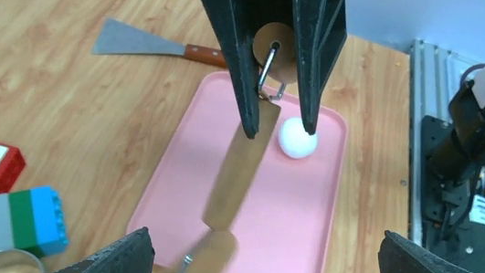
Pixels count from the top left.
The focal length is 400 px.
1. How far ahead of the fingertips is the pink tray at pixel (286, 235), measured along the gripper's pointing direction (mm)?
179
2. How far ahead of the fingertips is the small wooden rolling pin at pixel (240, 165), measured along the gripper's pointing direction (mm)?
72
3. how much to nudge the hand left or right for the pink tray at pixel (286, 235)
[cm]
right by 2.1
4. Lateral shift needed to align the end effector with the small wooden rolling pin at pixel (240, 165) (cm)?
left by 1.5
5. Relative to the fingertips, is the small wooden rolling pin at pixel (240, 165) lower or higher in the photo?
higher
